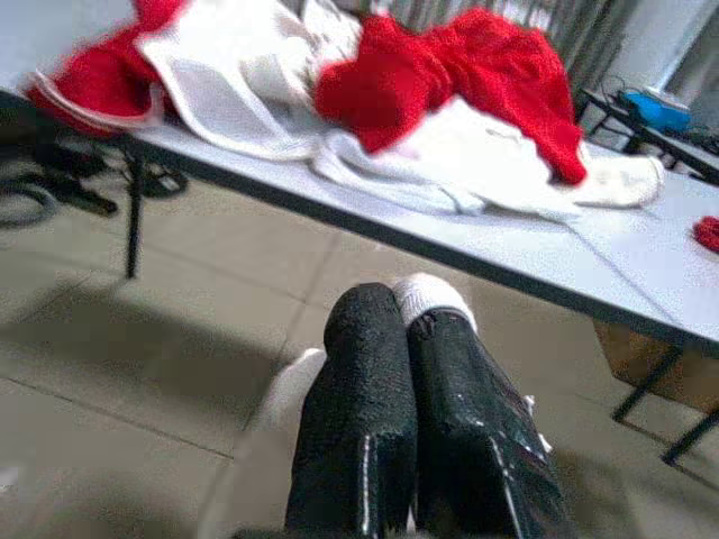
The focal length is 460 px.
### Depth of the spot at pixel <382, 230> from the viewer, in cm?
33.8 centimeters

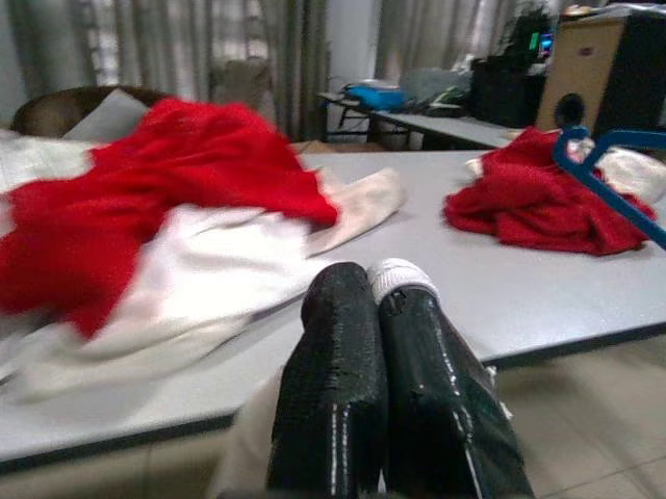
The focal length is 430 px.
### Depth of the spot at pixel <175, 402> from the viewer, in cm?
24.8 centimeters

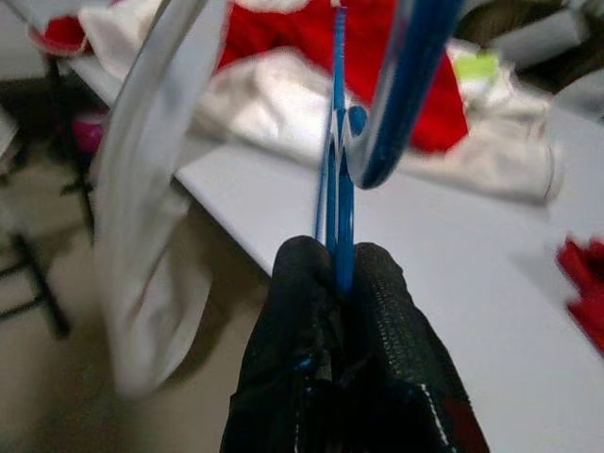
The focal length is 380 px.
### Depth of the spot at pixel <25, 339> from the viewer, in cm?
87.5 centimeters

